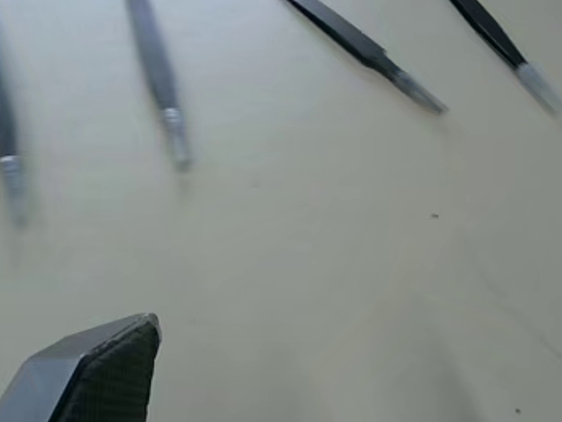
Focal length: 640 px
**I'm trying to tell which is farther from the camera, the spot at pixel x=214, y=122 or the spot at pixel x=116, y=246. Reply in plain English.**
Comparing how far the spot at pixel x=214, y=122 and the spot at pixel x=116, y=246 are from the camera, the farther is the spot at pixel x=214, y=122.

**What is the Euclidean distance between the spot at pixel x=124, y=18 and the spot at pixel x=214, y=122? Reply in plain English.**
A straight line from the spot at pixel x=124, y=18 to the spot at pixel x=214, y=122 would be 70 millimeters long.

**what is distance of the spot at pixel x=183, y=281 to the camera
Reply in plain English.**
From the look of it, the spot at pixel x=183, y=281 is 158 millimeters from the camera.

**Tell me the distance between the camera and the spot at pixel x=124, y=18. Reply in plain English.**
The spot at pixel x=124, y=18 has a depth from the camera of 244 millimeters.

**camera to the spot at pixel x=60, y=257 distance pls
Reply in plain English.**
From the lens, the spot at pixel x=60, y=257 is about 161 millimeters away.

